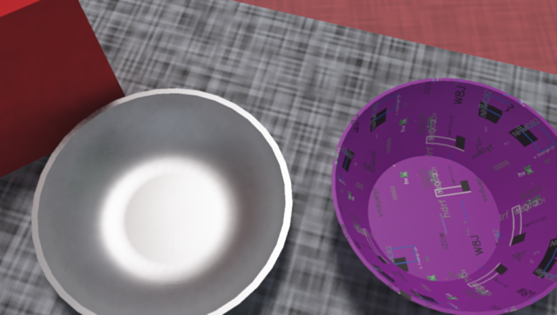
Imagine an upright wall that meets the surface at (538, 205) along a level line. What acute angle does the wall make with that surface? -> 27°.
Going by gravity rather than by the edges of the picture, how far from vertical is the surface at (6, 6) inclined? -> 90°.
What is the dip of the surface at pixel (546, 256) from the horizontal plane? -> 64°.
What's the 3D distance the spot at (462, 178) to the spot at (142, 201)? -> 18.1 cm.
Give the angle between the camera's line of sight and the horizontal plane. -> 66°.
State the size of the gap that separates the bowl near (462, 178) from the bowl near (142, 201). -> 2.3 cm.
